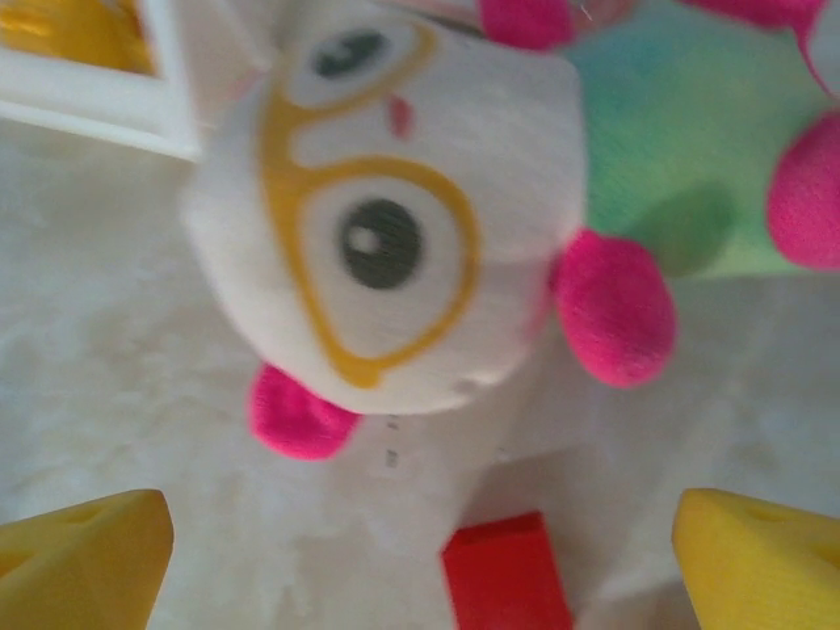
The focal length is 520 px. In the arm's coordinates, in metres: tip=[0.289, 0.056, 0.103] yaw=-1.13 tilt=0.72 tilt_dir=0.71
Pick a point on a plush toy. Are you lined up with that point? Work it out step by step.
Plush toy: at (427, 189)
Going straight down, the gripper lands at: (481, 480)
Gap right in the image ≈ 0.000 m
Gap up in the image ≈ 0.070 m
Image right, in the arm's axes = (cos(yaw), sin(yaw)) = (cos(-1.13), sin(-1.13)) = (0.427, -0.904)
Image up, in the arm's axes = (-sin(yaw), cos(yaw)) = (0.904, 0.427)
Move = gap right × image right + gap up × image up = 0.000 × (0.427, -0.904) + 0.070 × (0.904, 0.427) = (0.063, 0.030) m
Target = tip + move = (0.289, 0.056) + (0.063, 0.030) = (0.352, 0.086) m
Length of the move = √(0.063² + 0.030²) = 0.070 m
Lined up (within 0.02 m)? 0.070 ≥ 0.02, so no
